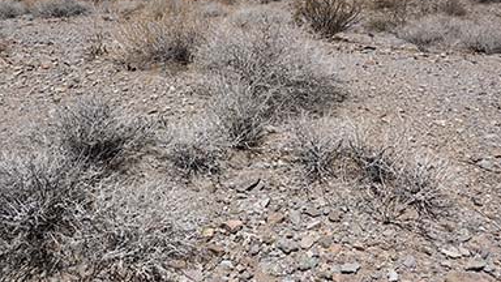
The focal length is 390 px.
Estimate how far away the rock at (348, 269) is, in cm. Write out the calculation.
Opposite edges: (339, 269), (360, 267)
Physical size: about 10.5 cm
Size in pixels = sqrt((360 - 339)^2 + (269 - 267)^2) = 21 px
Distance from the camera = focal length * physical size / size in pixels = 390 * 10.5 / 21 = 195.0 cm
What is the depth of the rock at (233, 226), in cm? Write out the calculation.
Opposite edges: (221, 226), (243, 226)
Physical size: about 12.8 cm
Size in pixels = 243 - 221 = 22 px
Distance from the camera = focal length * physical size / size in pixels = 390 * 12.8 / 22 = 226.9 cm
